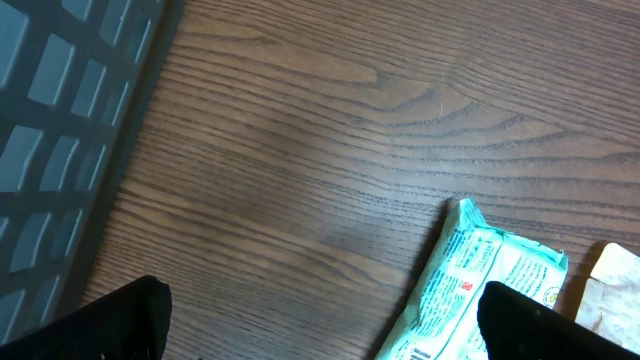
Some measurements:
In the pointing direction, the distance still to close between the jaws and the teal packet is 7.6 cm.
